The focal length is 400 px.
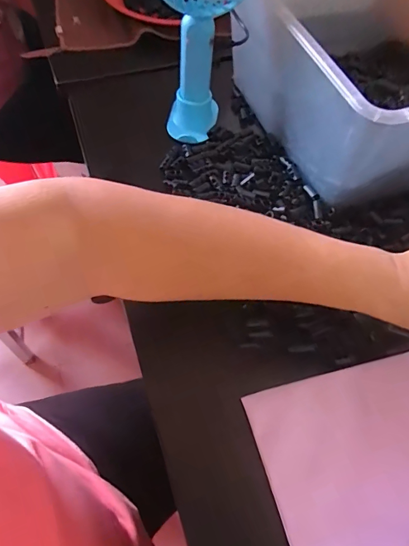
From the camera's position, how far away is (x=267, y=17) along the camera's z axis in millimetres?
419

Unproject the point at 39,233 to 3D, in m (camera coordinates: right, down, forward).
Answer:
(-0.101, -0.024, 0.242)

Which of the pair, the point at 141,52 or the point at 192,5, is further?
the point at 141,52

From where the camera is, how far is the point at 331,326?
340mm

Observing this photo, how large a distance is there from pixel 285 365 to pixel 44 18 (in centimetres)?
91.5

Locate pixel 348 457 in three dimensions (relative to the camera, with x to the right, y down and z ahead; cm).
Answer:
(10.4, 13.4, 29.3)

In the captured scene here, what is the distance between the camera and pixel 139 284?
0.275m

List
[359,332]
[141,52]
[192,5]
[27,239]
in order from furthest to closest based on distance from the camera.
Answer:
[141,52], [192,5], [359,332], [27,239]

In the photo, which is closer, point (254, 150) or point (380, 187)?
point (380, 187)

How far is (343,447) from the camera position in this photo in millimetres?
297

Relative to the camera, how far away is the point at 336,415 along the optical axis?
307 millimetres

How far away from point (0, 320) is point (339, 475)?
25.1 cm

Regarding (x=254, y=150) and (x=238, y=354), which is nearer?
(x=238, y=354)

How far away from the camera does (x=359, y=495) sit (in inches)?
11.01

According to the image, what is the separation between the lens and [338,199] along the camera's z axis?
1.243 feet

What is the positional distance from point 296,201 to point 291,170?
4.0 cm

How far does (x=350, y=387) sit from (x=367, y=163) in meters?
0.182

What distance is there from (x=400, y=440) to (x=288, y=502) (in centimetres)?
9.6

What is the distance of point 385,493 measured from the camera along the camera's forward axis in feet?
0.916

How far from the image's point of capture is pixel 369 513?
0.273m

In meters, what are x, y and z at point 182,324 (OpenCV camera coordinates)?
(-0.020, 0.047, 0.360)

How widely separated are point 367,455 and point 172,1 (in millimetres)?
420

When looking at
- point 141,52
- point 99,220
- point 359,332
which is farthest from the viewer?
point 141,52
